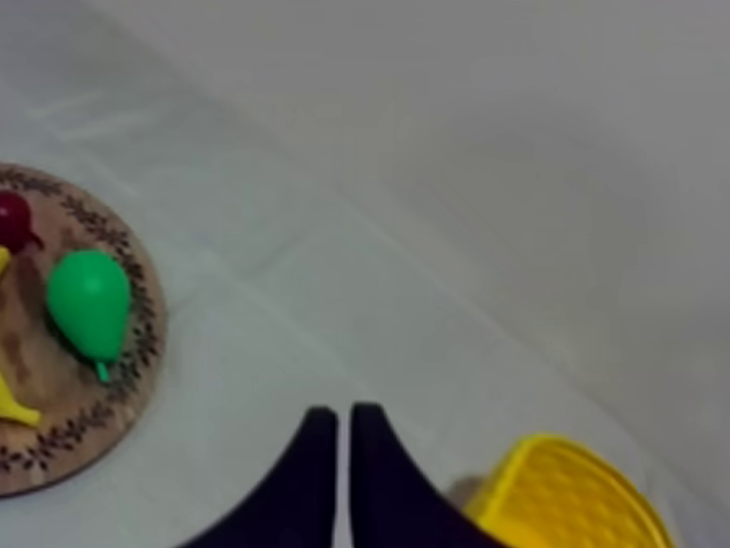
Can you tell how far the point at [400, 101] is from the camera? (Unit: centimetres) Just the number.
66.3

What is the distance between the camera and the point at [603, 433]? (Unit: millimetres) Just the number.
666

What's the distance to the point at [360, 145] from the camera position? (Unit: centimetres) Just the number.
70.4

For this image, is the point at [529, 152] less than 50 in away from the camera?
yep

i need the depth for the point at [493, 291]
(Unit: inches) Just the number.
27.7

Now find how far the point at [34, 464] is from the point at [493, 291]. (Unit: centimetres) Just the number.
50.8

